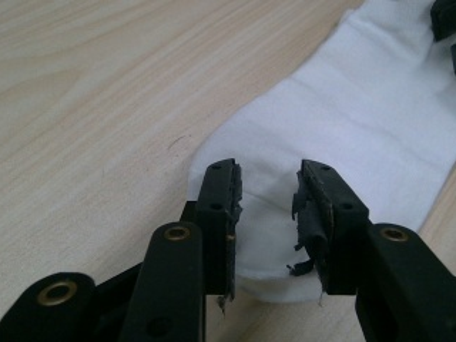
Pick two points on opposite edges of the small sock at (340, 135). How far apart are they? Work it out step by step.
Actual size ≈ 8.5 cm
Edge pixels: (289, 77), (419, 224)
Size in the image = √((419 − 289)² + (224 − 77)²) = 196 px
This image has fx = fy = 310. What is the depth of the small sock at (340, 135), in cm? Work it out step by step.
Depth = focal length × actual size / size in the image = 310 × 8.5 / 196 = 13.4 cm
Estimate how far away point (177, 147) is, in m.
0.13
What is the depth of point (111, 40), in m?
0.15
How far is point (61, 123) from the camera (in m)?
0.13
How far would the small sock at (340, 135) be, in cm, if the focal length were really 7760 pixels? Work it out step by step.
Depth = focal length × actual size / size in the image = 7760 × 8.5 / 196 = 336.5 cm
